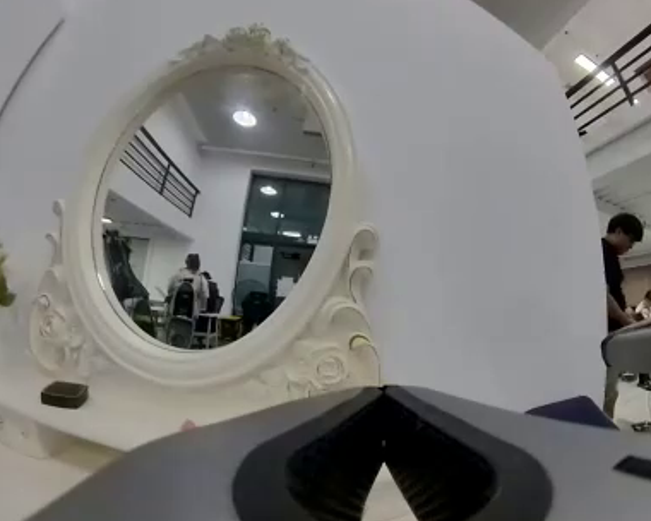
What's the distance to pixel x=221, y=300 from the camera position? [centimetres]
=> 44.4 centimetres
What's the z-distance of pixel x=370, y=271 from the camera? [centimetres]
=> 42.1 centimetres
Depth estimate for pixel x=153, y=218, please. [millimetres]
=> 479 millimetres
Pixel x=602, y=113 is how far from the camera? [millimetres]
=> 1623 millimetres
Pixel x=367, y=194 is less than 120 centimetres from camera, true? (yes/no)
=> Yes
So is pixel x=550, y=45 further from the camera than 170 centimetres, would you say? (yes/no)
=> Yes
